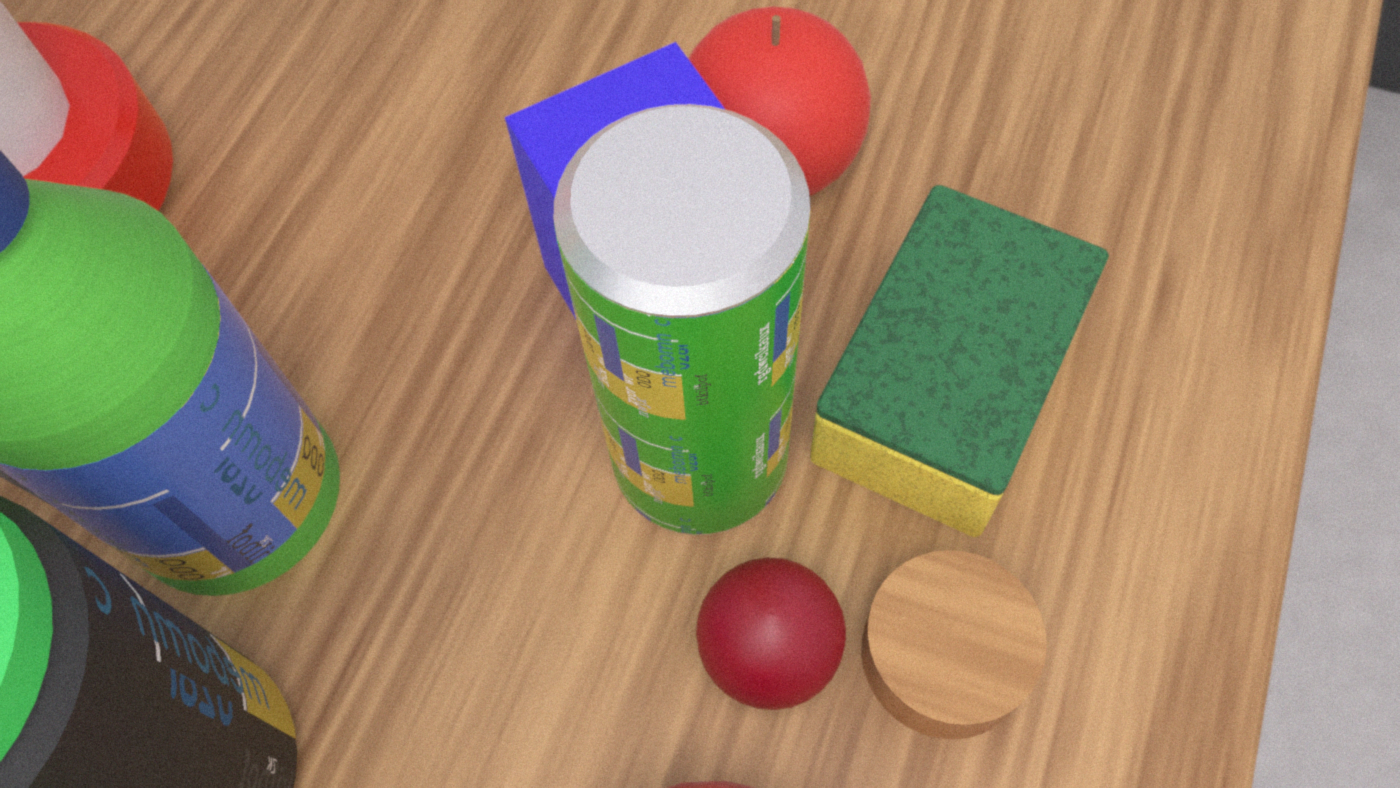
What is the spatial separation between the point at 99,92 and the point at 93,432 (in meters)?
0.184

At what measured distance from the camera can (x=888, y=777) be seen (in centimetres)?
31.7

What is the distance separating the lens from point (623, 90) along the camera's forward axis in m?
0.327

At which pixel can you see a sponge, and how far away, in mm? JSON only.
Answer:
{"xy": [955, 358], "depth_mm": 329}

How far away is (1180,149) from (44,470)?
357 mm

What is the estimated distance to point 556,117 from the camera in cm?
32.3

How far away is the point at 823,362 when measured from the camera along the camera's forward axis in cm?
37.4

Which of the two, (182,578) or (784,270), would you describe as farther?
(182,578)

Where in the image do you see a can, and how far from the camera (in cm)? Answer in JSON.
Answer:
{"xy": [688, 306], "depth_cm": 23.2}

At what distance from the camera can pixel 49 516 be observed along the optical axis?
358 millimetres

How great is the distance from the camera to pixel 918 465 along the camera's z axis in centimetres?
32.3

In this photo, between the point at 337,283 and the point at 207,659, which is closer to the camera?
the point at 207,659

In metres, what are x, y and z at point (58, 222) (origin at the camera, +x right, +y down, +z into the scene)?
(-0.130, -0.035, 0.240)

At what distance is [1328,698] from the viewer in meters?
1.144

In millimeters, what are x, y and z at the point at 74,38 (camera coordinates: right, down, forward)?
(-211, -120, 398)

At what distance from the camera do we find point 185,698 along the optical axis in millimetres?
254

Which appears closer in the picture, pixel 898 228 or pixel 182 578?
pixel 182 578

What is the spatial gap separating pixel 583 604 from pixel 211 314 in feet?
0.429

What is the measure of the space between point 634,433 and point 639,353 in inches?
1.79
